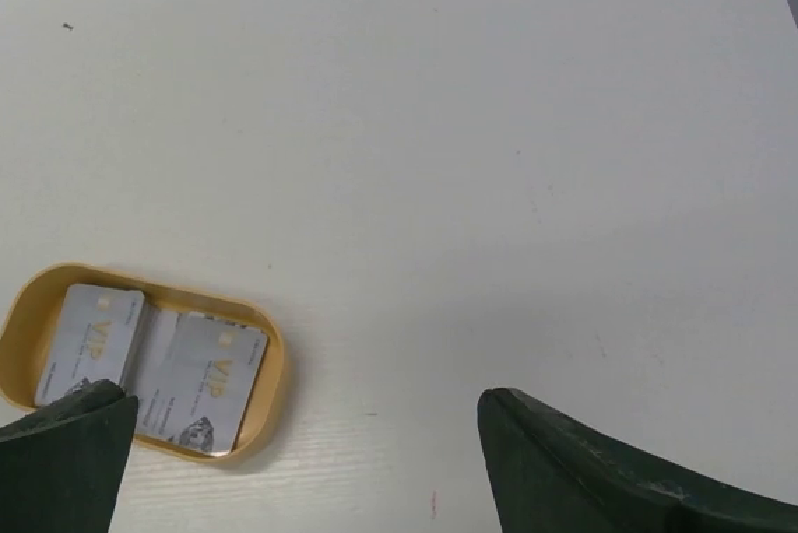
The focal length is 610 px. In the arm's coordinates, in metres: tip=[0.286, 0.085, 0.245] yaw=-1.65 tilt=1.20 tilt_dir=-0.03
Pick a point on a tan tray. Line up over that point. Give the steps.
Tan tray: at (24, 340)
Where the gripper would land: (358, 476)
Error right in the image: about -0.221 m
Error up in the image: about 0.088 m
Image right, in the arm's axes = (cos(yaw), sin(yaw)) = (cos(-1.65), sin(-1.65)) = (-0.079, -0.997)
Image up, in the arm's axes = (-sin(yaw), cos(yaw)) = (0.997, -0.079)
Move = error right * image right + error up * image up = -0.221 * (-0.079, -0.997) + 0.088 * (0.997, -0.079) = (0.105, 0.213) m
Goal = tip + move = (0.286, 0.085) + (0.105, 0.213) = (0.391, 0.298) m
Distance to move = sqrt(0.105^2 + 0.213^2) = 0.237 m
Lined up before the move (within 0.02 m)? 0.237 >= 0.02, so no
